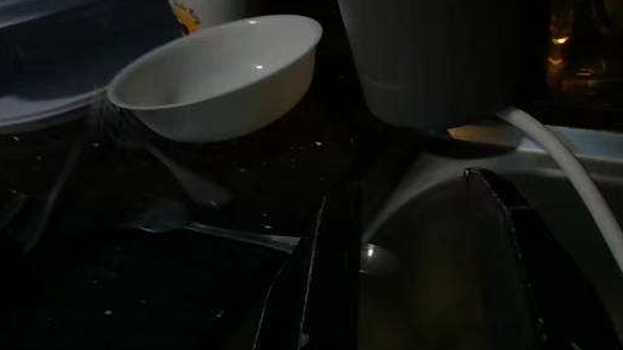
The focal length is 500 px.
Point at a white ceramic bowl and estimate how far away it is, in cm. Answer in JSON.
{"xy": [218, 72], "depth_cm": 41.1}
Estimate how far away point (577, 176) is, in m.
0.284
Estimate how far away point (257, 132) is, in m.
0.346
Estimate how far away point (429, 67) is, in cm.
29.0
